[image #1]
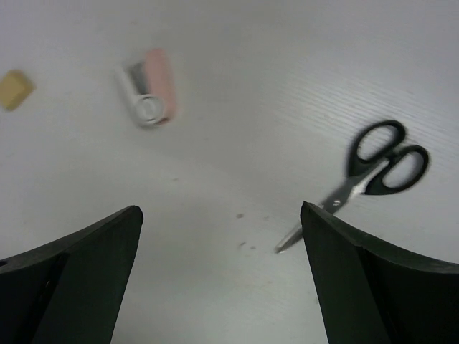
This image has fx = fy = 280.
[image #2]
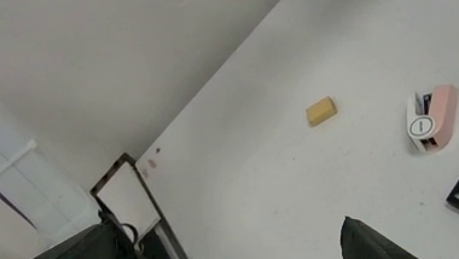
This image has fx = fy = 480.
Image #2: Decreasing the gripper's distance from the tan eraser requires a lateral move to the right.
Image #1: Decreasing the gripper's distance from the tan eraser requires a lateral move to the left.
